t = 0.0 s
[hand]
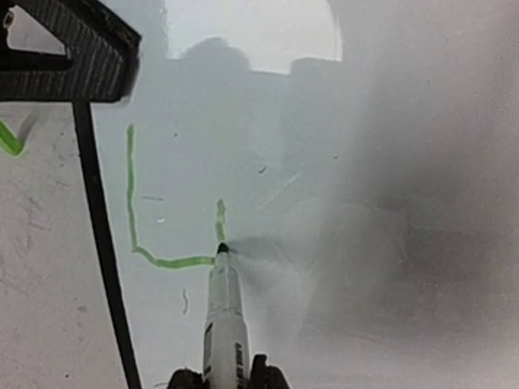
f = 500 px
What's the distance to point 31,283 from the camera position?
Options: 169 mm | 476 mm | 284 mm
284 mm
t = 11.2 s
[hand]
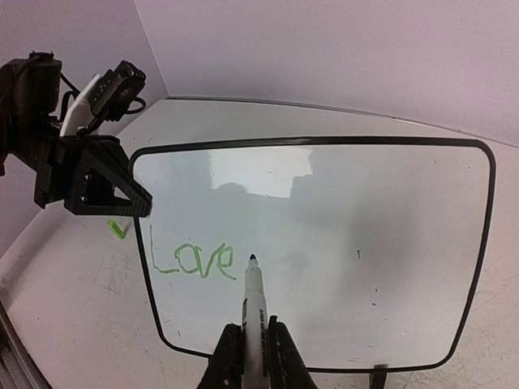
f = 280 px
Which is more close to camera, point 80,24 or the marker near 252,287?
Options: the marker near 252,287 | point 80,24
the marker near 252,287
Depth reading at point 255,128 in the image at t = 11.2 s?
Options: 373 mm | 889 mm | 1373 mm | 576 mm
576 mm
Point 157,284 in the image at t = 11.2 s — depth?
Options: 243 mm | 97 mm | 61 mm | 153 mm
243 mm
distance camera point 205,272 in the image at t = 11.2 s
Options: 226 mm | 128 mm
226 mm
